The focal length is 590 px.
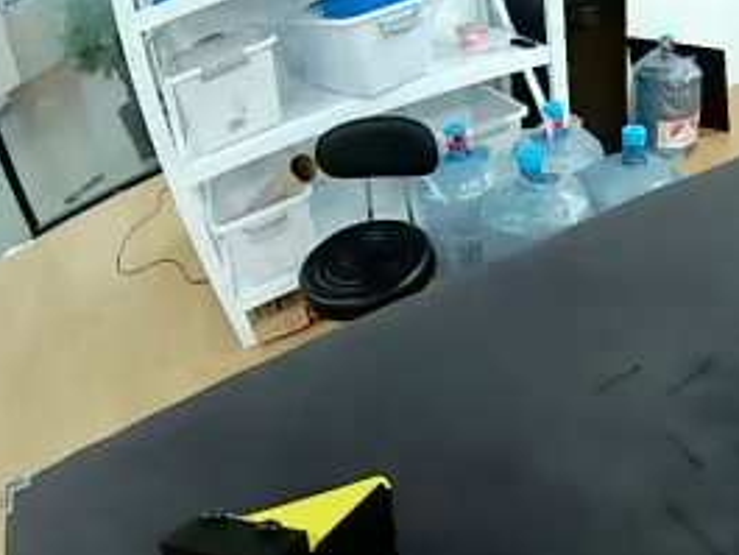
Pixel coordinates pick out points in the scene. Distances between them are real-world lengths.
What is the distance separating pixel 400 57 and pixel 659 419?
4.218ft

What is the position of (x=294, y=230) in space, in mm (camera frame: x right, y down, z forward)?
(-213, -126, 1619)

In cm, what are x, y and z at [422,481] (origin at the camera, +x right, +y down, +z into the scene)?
(2.8, 13.2, 37.0)

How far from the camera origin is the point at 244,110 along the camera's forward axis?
143.2cm

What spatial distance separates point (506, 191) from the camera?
4.299 feet

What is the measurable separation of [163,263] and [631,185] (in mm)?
1821

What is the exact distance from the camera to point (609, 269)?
48.2 centimetres

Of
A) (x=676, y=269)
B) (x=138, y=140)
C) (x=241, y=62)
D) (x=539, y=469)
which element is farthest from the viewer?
(x=138, y=140)

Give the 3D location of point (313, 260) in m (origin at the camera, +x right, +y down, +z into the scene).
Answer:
(-0.130, -0.037, 1.355)

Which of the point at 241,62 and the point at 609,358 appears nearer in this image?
the point at 609,358

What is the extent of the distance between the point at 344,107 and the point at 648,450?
1.281 metres

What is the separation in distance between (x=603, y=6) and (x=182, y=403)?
5.840 ft

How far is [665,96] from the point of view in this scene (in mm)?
1811

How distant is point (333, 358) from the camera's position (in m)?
0.489

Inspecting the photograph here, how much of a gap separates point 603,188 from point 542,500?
1.124 meters

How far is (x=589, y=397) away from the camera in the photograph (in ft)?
1.250

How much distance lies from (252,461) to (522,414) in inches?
8.08

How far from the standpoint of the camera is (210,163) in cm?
143.6

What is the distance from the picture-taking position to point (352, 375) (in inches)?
18.37

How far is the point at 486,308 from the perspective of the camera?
48.6 centimetres

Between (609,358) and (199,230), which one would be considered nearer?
(609,358)

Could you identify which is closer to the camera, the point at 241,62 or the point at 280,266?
the point at 241,62

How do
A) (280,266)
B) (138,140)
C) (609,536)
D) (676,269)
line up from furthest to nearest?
(138,140) → (280,266) → (676,269) → (609,536)
